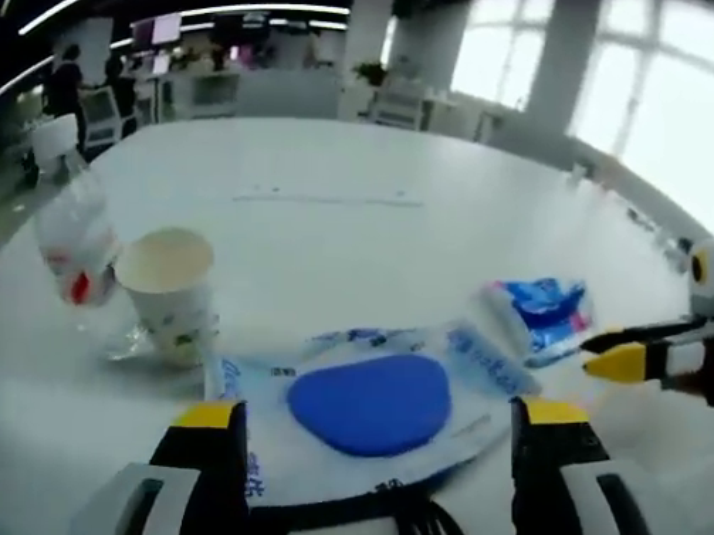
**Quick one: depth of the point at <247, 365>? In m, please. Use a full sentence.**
The photo places the point at <247, 365> at a depth of 0.18 m.

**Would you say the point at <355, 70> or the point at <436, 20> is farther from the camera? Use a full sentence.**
Of the point at <355, 70> and the point at <436, 20>, the more distant from the viewpoint is the point at <436, 20>.

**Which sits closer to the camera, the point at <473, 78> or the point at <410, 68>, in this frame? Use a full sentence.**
From the camera's viewpoint, the closer of the point at <473, 78> and the point at <410, 68> is the point at <473, 78>.

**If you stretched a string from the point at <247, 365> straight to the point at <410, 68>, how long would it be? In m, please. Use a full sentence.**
Measured in 3D, the distance from the point at <247, 365> to the point at <410, 68> is 5.52 m.

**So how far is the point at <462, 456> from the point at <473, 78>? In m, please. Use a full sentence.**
The point at <462, 456> and the point at <473, 78> are 4.21 m apart.

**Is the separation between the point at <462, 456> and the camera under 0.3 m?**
yes

